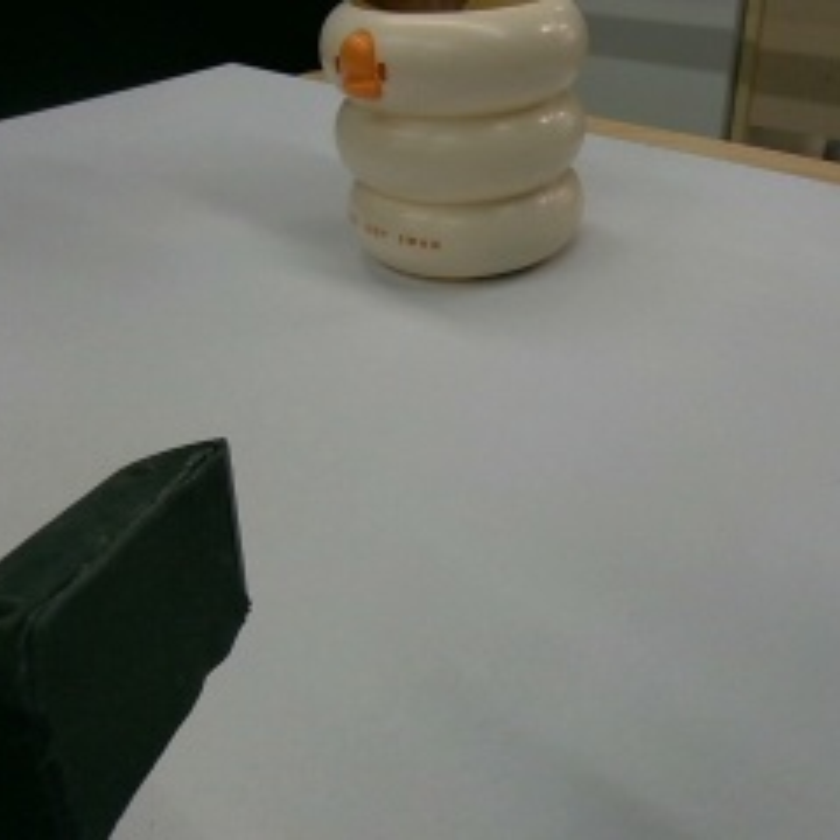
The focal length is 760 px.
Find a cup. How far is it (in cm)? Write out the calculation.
Pixel: (460, 134)
Edge pixels: (337, 140), (582, 140)
Size in pixels = 582 - 337 = 245 px
Physical size: about 9.5 cm
Depth = focal length * physical size / size in pixels = 760 * 9.5 / 245 = 29.5 cm
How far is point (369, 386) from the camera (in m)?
0.26
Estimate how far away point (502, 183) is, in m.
0.29
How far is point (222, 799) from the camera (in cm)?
14.7
